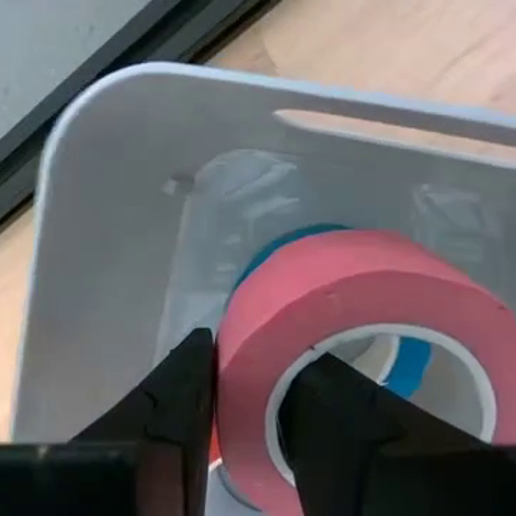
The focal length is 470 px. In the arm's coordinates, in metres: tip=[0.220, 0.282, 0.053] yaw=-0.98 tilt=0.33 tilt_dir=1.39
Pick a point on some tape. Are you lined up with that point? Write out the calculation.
Tape: at (354, 284)
Where the gripper would land: (240, 343)
Offset right in the picture ≈ 0.023 m
Offset up in the picture ≈ 0.018 m
Picture right, in the arm's axes = (cos(yaw), sin(yaw)) = (cos(-0.98), sin(-0.98)) = (0.557, -0.830)
Picture up, in the arm's axes = (-sin(yaw), cos(yaw)) = (0.830, 0.557)
Move = offset right · picture right + offset up · picture up = 0.023 · (0.557, -0.830) + 0.018 · (0.830, 0.557) = (0.028, -0.009) m
Target = tip + move = (0.220, 0.282) + (0.028, -0.009) = (0.248, 0.273) m
Length of the move = √(0.028² + (-0.009)²) = 0.029 m
Lined up (within 0.02 m)? 0.029 ≥ 0.02, so no
